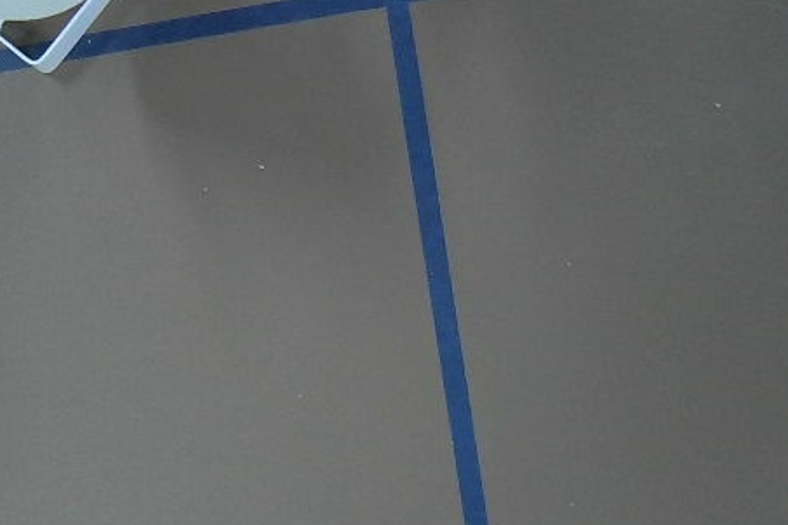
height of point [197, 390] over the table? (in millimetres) 0 mm.
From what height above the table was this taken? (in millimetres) 347 mm.
